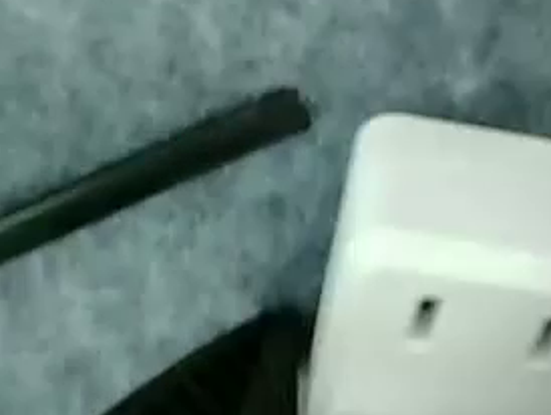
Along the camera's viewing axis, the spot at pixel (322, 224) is 106 mm out.
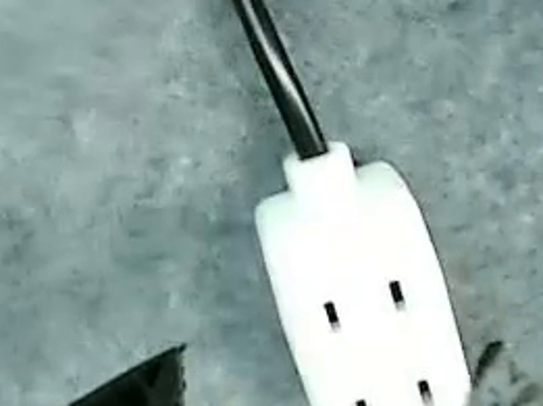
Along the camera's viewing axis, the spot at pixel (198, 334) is 187 mm out.
